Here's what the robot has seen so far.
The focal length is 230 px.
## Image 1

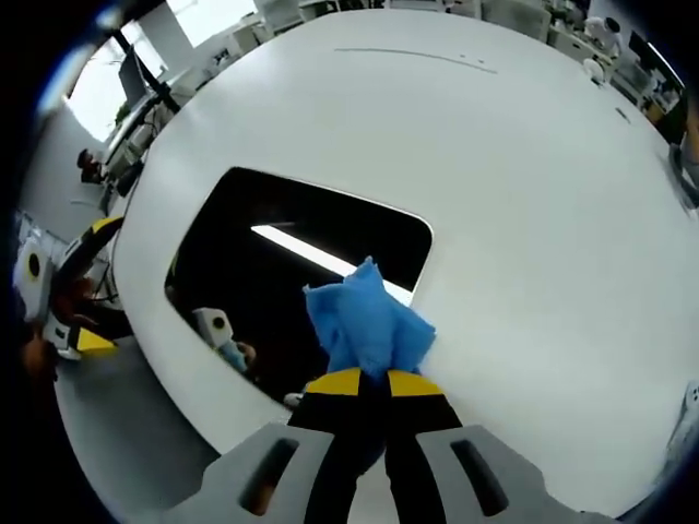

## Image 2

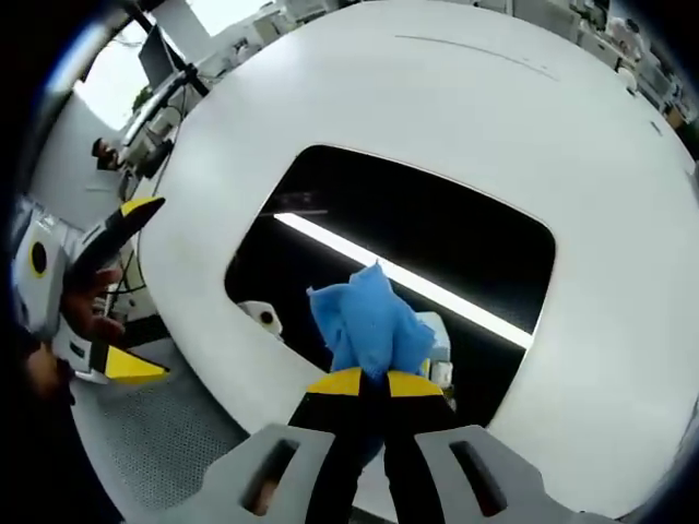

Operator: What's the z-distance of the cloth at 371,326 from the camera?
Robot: Approximately 11.5 cm.
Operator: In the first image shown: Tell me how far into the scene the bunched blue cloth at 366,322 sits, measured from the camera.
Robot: Approximately 11.5 cm.
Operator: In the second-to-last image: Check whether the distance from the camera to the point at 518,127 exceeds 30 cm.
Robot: No.
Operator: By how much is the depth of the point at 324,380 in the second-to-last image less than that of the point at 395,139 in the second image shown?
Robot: 8.9 cm.
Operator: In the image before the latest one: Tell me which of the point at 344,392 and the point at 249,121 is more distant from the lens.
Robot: The point at 249,121.
